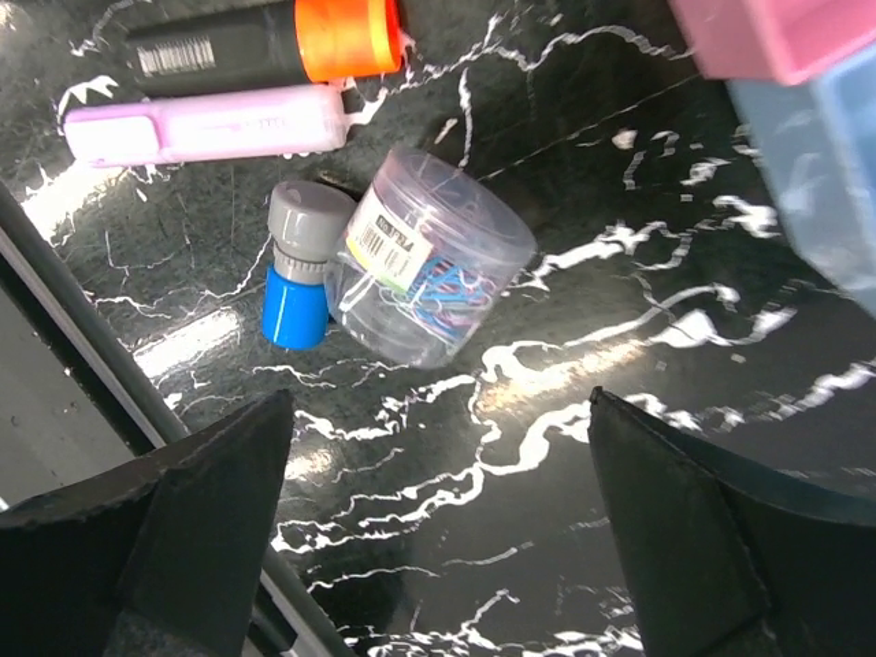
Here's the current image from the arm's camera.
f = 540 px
Compared with the fingertips, the grey cap at (308,218) sits off to the side by 4.6 cm to the left.
Relative to the end effector, the orange cap at (348,37) falls on the left.
In the left-right direction, the pink bin at (783,41) is displaced from the claw by 7.5 cm to the right.
The side of the gripper that the end light blue bin at (813,130) is on is the right.
The end light blue bin at (813,130) lies ahead of the gripper tips, along the gripper axis, by 3.6 cm.
